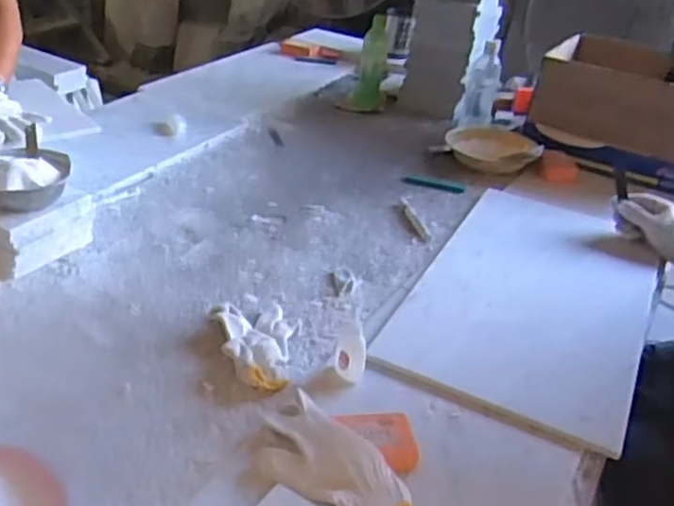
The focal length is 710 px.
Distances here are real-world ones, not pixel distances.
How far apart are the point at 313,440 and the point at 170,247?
1.603 ft

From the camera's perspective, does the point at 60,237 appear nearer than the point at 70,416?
No

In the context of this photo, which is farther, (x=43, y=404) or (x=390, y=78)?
(x=390, y=78)

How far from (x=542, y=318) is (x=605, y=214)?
35.4cm

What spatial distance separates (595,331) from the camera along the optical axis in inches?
39.70

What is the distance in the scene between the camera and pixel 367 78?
169.3 cm

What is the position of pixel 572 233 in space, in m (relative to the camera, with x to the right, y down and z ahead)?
(0.379, -0.030, 1.238)

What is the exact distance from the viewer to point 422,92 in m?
1.694

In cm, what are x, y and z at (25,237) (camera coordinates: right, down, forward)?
(-43.2, -2.2, 94.4)

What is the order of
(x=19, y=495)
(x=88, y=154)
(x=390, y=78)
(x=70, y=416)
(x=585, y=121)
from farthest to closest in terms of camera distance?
(x=390, y=78) → (x=585, y=121) → (x=88, y=154) → (x=70, y=416) → (x=19, y=495)

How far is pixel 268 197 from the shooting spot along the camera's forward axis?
128.3 cm

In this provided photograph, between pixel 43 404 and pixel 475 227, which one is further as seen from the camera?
pixel 475 227

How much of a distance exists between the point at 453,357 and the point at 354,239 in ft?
1.049

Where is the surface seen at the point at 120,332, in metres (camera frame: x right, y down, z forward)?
(-0.283, 0.104, 0.902)

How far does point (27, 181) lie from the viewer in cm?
94.3

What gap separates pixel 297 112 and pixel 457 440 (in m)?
1.022

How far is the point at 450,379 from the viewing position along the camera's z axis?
35.88 inches

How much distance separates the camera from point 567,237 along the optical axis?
48.01 inches

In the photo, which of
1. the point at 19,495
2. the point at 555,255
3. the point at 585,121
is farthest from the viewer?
the point at 585,121

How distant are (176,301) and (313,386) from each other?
248 millimetres

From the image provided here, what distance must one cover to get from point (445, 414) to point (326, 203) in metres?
0.548

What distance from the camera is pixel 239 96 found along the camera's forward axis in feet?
5.480

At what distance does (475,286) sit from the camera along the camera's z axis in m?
1.061
